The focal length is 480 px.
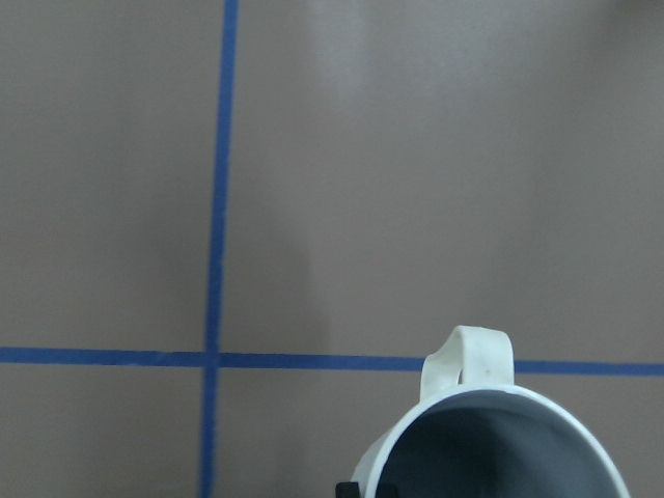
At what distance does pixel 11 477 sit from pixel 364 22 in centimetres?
39.4

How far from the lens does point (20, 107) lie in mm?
321

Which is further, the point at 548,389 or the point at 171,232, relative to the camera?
the point at 548,389

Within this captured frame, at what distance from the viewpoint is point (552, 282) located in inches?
14.65

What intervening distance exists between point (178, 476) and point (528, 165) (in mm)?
339

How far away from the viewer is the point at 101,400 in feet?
1.02

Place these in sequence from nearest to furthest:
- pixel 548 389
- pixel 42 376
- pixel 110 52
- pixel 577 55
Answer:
pixel 42 376 < pixel 110 52 < pixel 548 389 < pixel 577 55

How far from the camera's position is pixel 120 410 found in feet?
1.03

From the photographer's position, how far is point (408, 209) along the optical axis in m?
0.36

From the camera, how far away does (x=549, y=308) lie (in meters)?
0.37

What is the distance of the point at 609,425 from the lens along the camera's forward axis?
368 mm

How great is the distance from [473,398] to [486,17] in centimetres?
33.1

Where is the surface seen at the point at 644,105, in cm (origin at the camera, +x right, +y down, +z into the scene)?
(26.2, -12.3, 40.3)

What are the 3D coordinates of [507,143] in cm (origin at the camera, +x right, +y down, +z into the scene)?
(13.7, -8.5, 37.8)

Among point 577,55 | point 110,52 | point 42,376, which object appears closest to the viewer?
point 42,376

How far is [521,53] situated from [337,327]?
26.4 centimetres

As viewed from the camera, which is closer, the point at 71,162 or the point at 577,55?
the point at 71,162

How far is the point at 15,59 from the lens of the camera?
1.059ft

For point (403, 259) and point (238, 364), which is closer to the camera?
point (238, 364)

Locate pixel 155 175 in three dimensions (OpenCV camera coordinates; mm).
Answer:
(-122, -52, 331)

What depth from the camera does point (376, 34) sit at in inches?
14.49

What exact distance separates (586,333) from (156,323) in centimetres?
31.8

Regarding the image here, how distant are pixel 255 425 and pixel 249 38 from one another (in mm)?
274
